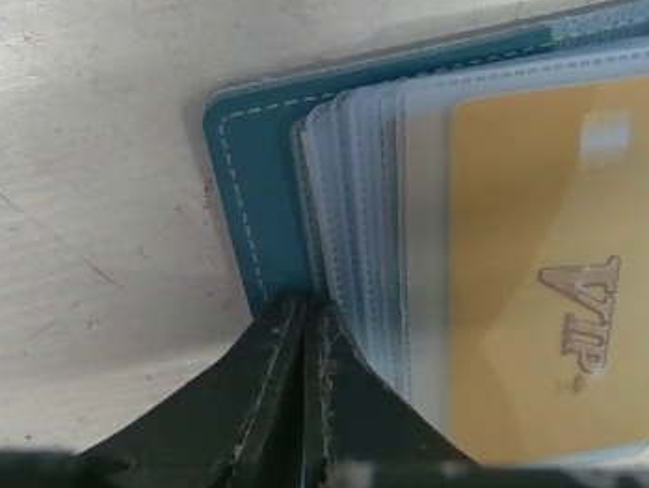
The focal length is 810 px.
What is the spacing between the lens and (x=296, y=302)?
136 millimetres

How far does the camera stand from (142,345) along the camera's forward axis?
0.499 ft

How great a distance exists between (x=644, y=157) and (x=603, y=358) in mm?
44

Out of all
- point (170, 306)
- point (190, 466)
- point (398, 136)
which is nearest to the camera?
point (190, 466)

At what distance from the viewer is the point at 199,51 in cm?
12.4

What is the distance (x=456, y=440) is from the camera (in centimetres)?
16.5

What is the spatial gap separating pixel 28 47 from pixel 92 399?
0.230 feet

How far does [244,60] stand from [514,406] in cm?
8.7

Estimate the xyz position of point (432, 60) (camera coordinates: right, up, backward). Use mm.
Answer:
(18, 30, -130)

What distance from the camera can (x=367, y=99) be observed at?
12.5 cm

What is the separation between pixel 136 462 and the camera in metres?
0.074

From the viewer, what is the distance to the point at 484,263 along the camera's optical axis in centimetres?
14.2

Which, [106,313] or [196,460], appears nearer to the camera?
[196,460]

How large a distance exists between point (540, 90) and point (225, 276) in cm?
6.4

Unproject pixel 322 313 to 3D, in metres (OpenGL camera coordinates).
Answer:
(0.000, -0.011, -0.129)

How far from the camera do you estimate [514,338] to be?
152 millimetres

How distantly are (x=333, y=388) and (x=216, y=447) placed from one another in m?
0.021

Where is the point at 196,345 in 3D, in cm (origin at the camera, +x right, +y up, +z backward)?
(-2.4, -1.9, -15.5)

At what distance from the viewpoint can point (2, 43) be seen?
118mm

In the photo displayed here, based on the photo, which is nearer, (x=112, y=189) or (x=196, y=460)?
(x=196, y=460)

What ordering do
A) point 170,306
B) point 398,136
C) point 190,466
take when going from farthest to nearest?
point 170,306, point 398,136, point 190,466

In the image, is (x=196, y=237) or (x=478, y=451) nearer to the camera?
(x=196, y=237)

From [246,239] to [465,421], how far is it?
0.059m
